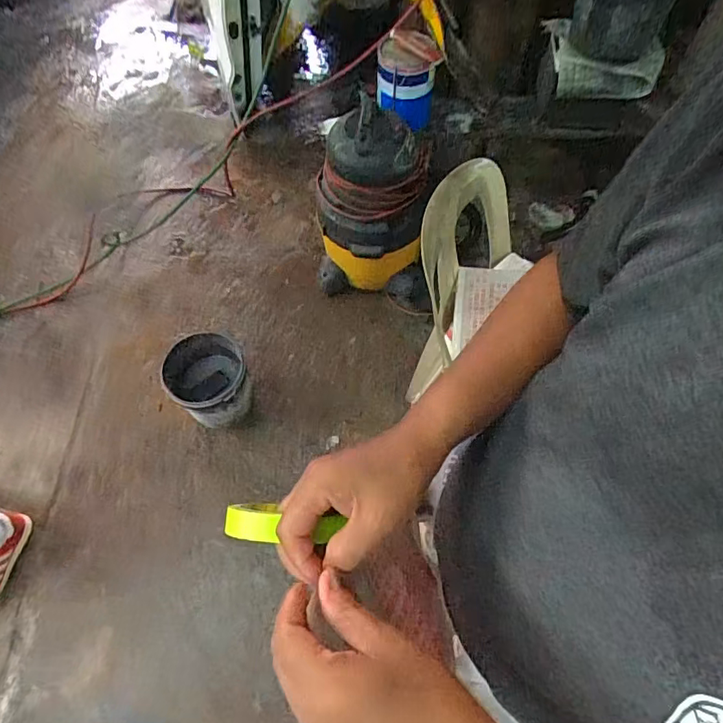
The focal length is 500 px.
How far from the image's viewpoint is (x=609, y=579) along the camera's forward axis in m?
0.285

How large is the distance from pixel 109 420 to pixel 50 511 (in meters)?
0.314

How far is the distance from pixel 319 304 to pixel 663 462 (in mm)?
1575

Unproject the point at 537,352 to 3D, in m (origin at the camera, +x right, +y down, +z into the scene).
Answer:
(0.147, -0.007, 0.415)

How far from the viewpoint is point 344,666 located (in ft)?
0.885

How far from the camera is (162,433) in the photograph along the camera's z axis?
1552 mm

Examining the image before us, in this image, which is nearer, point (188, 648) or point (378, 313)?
point (188, 648)

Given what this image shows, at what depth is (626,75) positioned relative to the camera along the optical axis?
1600 mm

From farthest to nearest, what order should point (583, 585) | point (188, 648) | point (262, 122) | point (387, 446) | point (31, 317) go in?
point (262, 122) → point (31, 317) → point (188, 648) → point (387, 446) → point (583, 585)

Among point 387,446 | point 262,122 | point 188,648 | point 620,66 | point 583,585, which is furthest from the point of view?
point 262,122

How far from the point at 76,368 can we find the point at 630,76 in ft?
6.921

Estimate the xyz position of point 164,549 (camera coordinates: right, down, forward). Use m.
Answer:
(-0.574, 0.547, 1.450)

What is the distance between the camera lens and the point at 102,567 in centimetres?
144.4

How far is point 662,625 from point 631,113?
2086mm

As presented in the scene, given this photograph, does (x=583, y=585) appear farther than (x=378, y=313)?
No

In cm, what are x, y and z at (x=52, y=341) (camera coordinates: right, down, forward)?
(-110.2, -7.1, 177.9)

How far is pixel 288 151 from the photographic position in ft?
7.098

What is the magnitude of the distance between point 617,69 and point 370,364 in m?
1.201

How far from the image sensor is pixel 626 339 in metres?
0.281

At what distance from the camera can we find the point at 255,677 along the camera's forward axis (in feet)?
4.421

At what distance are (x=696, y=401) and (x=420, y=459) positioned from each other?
0.174 m

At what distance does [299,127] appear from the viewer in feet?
8.375

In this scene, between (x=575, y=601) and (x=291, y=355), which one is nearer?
(x=575, y=601)
